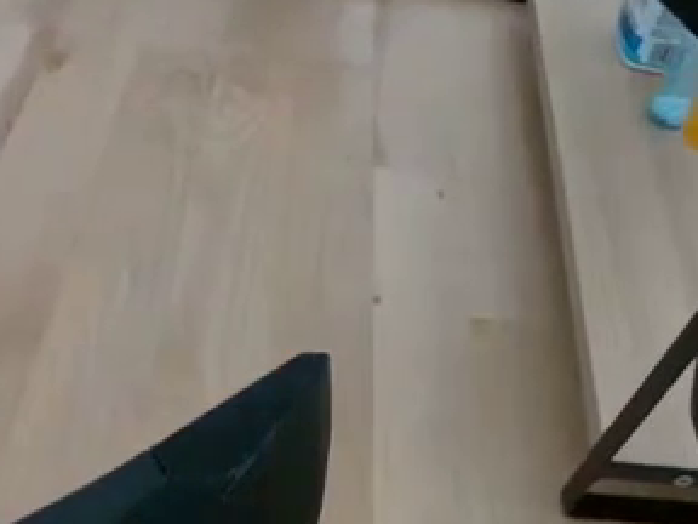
| pixel [599, 428] vs pixel [296, 289] closest | Pixel [599, 428]. |
| true distance pixel [696, 238] to pixel [292, 115] | 0.233 m. |
| line length pixel [590, 500] to pixel [599, 428] | 0.046 m. |
| pixel [340, 418] camera distance | 0.336 m. |
| depth diff pixel [551, 348] - pixel [590, 500] | 0.049 m. |
| pixel [292, 115] depth | 0.457 m. |
| distance from camera to pixel [696, 238] | 0.369 m. |
